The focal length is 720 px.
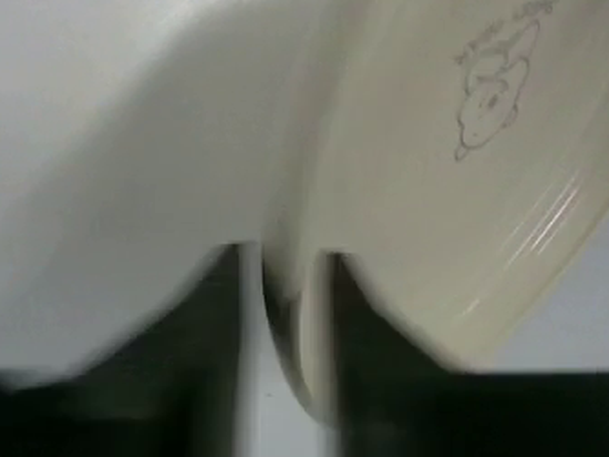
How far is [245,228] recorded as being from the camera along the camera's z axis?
0.35 meters

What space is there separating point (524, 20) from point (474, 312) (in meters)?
0.10

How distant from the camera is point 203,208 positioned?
1.138 ft

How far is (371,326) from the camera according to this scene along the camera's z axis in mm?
100

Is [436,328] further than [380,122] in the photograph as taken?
Yes

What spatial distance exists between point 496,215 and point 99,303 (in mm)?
200

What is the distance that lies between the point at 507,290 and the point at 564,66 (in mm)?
77

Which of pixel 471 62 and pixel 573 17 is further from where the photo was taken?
pixel 573 17

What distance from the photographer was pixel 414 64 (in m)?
0.17

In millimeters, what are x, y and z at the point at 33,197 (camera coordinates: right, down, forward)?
(-123, -14, 329)

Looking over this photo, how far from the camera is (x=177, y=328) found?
10.0 cm

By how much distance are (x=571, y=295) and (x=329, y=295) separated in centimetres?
32.3

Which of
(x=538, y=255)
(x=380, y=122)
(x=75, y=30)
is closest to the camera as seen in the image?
(x=380, y=122)

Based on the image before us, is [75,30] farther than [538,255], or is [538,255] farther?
[75,30]

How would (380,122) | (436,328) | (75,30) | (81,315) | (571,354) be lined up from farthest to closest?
1. (571,354)
2. (81,315)
3. (75,30)
4. (436,328)
5. (380,122)

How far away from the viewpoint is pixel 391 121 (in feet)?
0.56

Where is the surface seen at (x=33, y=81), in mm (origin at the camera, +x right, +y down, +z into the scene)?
(-122, -67, 320)

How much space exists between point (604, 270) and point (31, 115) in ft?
1.03

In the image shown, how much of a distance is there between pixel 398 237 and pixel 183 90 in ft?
0.57

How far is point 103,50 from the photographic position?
12.76 inches

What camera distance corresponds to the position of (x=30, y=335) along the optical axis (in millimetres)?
339

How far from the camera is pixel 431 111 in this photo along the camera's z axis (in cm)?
18.2

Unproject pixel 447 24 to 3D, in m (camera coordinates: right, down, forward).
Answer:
(0.034, -0.049, 0.168)
